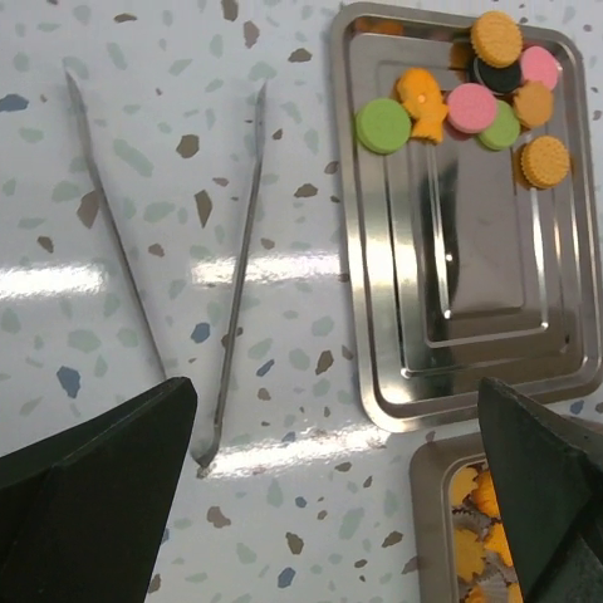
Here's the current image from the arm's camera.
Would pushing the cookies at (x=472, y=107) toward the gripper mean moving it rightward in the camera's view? no
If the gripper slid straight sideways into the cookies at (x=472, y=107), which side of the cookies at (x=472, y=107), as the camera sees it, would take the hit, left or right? left
